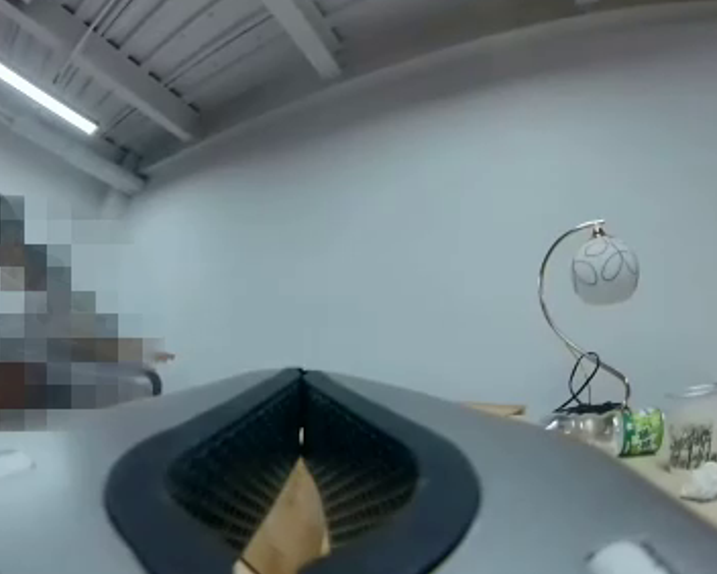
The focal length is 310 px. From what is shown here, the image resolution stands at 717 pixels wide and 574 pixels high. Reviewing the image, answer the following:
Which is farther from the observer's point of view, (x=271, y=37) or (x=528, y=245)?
(x=271, y=37)

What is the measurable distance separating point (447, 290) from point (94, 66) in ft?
9.861

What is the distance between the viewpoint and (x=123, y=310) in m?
2.304

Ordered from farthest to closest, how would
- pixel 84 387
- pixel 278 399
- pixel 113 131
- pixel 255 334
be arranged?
pixel 113 131
pixel 255 334
pixel 84 387
pixel 278 399

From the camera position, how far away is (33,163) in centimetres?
206.3

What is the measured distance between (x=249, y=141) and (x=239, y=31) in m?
0.864

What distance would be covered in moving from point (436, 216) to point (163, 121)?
2.538 metres

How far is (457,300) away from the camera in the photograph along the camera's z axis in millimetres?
1296

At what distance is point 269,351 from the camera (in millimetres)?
1601

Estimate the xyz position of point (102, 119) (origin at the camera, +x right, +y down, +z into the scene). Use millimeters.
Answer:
(-2881, -1830, 2370)

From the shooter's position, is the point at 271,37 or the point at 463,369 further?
the point at 271,37

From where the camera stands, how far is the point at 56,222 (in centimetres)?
239.5

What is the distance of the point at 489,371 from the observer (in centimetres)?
120.4

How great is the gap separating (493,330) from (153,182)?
3335mm

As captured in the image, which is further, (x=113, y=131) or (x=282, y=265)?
(x=113, y=131)

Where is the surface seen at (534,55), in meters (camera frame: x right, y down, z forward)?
(1.037, -1.197, 1.316)

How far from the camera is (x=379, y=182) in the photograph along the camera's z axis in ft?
5.098

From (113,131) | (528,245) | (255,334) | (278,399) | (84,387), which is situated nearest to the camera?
(278,399)

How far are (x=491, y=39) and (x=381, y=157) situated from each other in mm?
969

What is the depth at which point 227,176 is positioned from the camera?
212.4cm

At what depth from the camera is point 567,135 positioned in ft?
3.968

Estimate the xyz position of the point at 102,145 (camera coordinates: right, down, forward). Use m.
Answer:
(-3.075, -1.623, 2.631)

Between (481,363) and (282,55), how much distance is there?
2.389 meters
